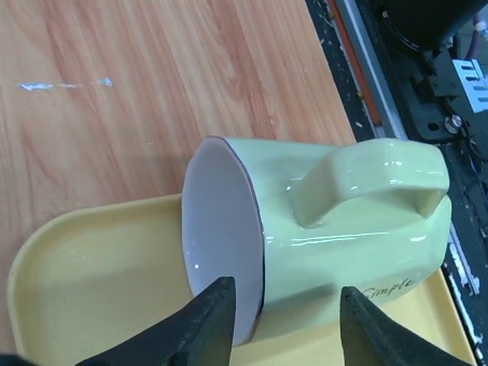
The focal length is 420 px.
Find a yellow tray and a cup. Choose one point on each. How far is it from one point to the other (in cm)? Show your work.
Yellow tray: pixel (98, 277), depth ≈ 18.5 cm
Cup: pixel (301, 221), depth ≈ 13.9 cm
Gap across the image ≈ 9.1 cm
Depth gap = 18.5 − 13.9 = 4.6 cm
Straight-line distance = √(gap across the image² + depth gap²) = √(9.1² + 4.6²) = 10.2 cm
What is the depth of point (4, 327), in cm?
16.7
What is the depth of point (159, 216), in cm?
20.4
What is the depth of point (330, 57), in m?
0.316
